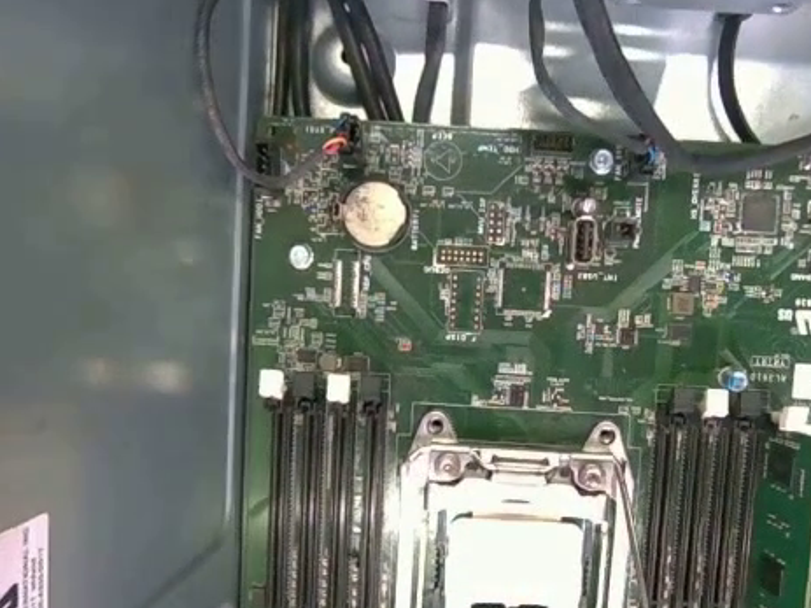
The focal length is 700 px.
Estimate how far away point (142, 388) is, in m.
0.162
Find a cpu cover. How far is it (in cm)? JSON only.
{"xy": [517, 465], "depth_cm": 22.3}
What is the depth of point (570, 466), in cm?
22.3
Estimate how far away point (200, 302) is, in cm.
19.4
